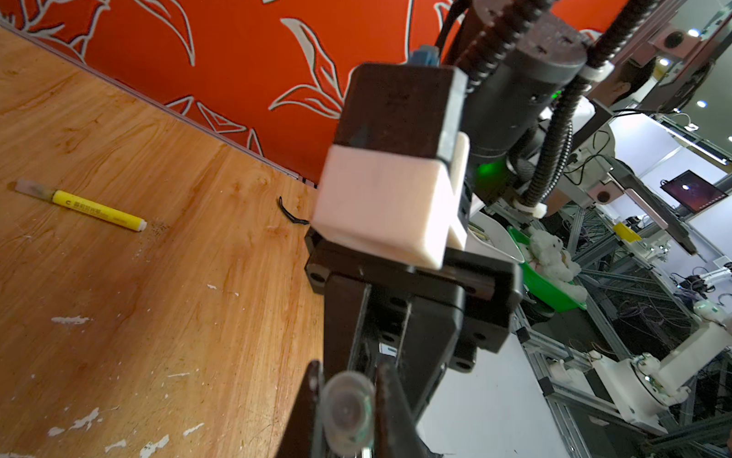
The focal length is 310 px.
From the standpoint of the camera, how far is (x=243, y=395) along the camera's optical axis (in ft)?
1.152

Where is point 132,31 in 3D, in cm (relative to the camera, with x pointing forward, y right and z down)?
(51.5, -43.6, -34.3)

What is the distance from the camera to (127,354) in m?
0.307

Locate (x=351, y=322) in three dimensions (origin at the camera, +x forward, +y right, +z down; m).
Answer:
(0.132, -0.007, 0.036)

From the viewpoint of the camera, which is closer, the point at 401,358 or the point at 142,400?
the point at 401,358

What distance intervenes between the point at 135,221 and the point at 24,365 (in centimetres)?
16.6

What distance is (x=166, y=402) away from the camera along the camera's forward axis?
30.5 centimetres

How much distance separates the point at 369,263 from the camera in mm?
140

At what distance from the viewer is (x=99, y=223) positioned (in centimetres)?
35.7

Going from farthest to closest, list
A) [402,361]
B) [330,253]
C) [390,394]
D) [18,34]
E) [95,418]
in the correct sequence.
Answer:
1. [18,34]
2. [95,418]
3. [330,253]
4. [402,361]
5. [390,394]

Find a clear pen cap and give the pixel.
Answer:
(347,411)

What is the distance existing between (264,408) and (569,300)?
4.315 feet

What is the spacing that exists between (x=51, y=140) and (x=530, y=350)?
3.192 feet

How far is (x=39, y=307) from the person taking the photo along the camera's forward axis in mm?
283

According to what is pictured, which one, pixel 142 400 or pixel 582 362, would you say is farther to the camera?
pixel 582 362

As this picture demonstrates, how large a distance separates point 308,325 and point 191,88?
50.5 cm

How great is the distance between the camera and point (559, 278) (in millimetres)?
1285

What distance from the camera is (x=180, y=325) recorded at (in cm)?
35.1
